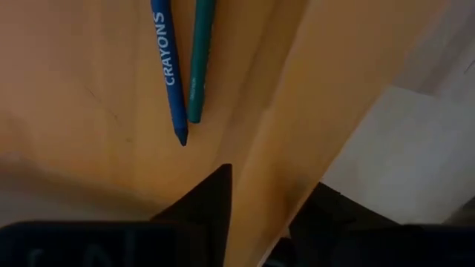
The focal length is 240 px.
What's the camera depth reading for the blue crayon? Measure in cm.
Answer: 11.3
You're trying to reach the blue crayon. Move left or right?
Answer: left
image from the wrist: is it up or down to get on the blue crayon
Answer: up
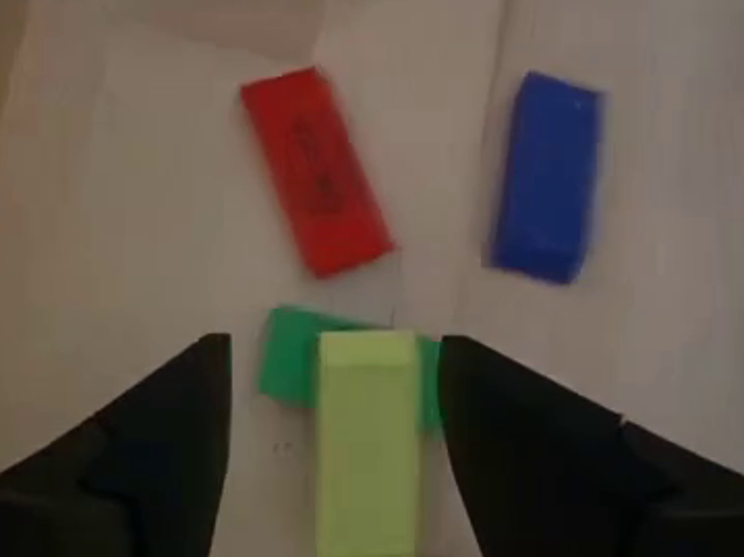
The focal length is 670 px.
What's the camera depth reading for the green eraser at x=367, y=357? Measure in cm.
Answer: 14.3
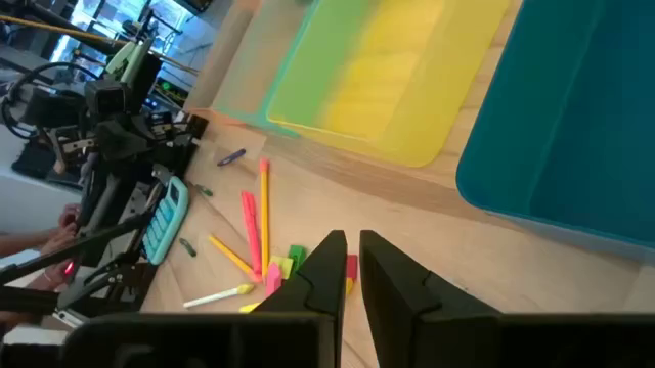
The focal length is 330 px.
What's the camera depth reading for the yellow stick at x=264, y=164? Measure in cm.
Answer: 45.1
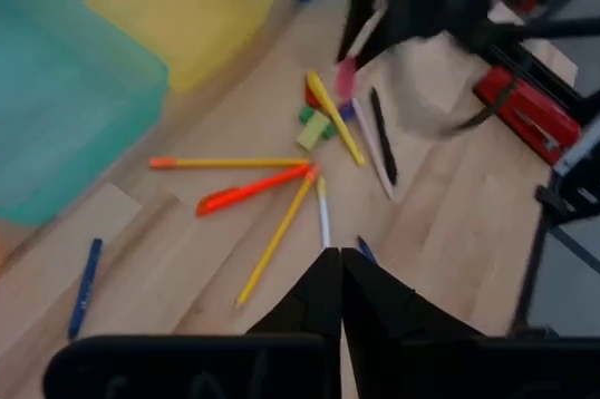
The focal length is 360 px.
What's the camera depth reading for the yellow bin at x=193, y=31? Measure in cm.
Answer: 43.1
